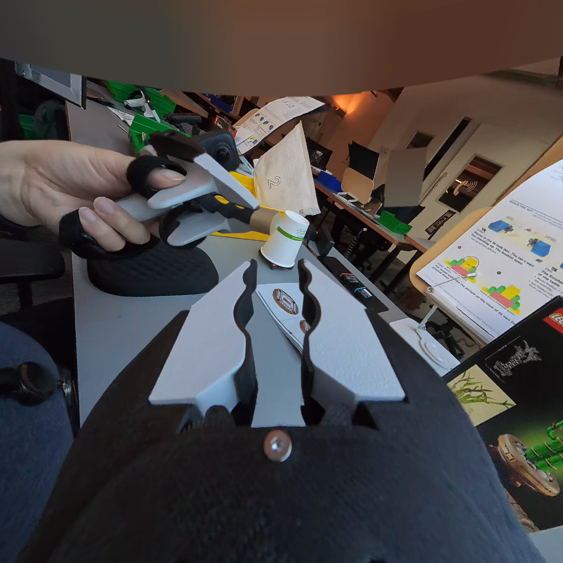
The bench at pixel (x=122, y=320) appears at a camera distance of 296 millimeters.
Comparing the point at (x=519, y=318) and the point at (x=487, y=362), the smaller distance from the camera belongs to the point at (x=487, y=362).
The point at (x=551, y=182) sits 473 millimeters from the camera.
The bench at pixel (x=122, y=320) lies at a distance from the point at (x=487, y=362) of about 528 millimeters.
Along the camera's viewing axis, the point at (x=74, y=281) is 308 millimeters out.
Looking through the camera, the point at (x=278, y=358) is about 362 millimeters away.
